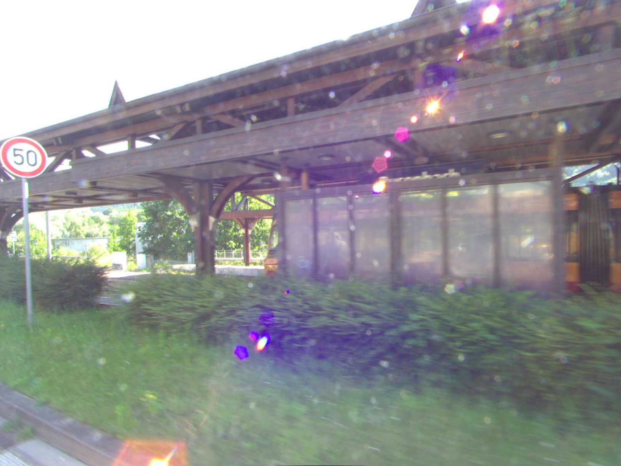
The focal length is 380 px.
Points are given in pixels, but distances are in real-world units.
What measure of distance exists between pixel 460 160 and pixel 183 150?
186 inches

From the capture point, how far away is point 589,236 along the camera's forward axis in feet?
37.5

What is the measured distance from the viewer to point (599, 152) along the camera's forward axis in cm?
614

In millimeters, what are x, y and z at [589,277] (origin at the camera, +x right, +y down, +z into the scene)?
(8471, 1287, 11333)

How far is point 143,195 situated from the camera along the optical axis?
36.4 feet

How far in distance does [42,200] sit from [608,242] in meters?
17.2

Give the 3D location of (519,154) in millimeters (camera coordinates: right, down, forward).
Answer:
(3620, -1303, 6545)

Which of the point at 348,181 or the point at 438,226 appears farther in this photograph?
the point at 348,181

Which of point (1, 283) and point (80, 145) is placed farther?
point (80, 145)

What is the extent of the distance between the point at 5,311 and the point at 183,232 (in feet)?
109

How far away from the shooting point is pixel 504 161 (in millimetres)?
6838

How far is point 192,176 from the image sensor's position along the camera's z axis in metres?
7.92

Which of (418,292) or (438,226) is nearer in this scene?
(418,292)

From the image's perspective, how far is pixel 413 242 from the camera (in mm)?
4969

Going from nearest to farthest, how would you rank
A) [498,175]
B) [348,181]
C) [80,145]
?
[498,175], [348,181], [80,145]

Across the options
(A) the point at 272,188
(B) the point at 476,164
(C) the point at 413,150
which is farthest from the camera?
(A) the point at 272,188

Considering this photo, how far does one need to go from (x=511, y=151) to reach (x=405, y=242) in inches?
104

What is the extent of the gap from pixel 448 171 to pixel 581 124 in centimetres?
182

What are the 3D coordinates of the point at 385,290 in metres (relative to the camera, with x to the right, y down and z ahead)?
(0.81, 0.59, 4.07)

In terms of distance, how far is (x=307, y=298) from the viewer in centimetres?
474

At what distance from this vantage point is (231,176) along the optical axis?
7.97 meters

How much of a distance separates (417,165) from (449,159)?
58 cm

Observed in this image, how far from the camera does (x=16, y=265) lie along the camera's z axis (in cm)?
837
